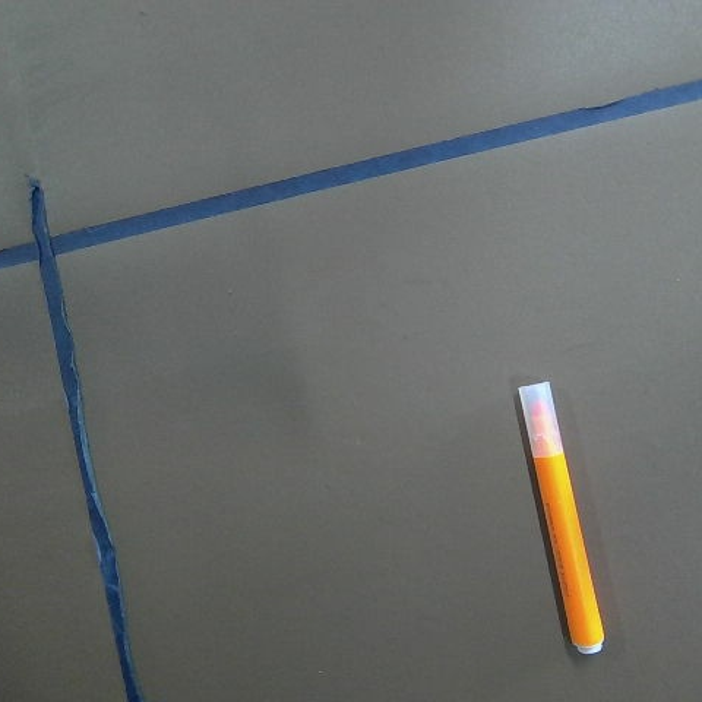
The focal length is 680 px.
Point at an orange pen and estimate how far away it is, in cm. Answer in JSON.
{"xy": [581, 610], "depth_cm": 33.0}
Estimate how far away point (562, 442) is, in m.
0.343
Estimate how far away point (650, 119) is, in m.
0.349
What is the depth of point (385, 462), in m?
0.346
